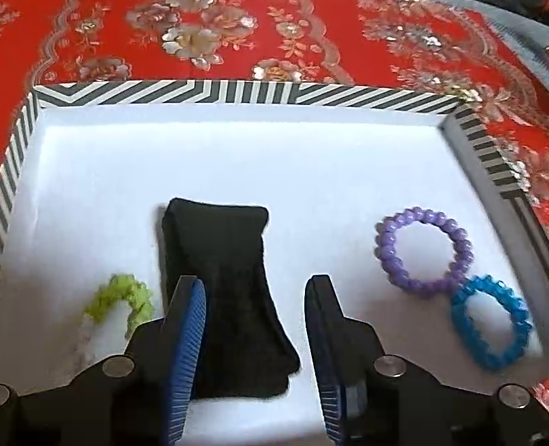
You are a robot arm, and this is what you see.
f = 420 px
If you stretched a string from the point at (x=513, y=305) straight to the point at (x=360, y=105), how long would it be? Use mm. 182
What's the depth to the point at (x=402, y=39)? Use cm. 42.8
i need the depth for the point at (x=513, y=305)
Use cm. 24.1
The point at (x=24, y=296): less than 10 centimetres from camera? no
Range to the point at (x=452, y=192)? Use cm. 29.6
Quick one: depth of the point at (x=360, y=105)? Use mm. 299
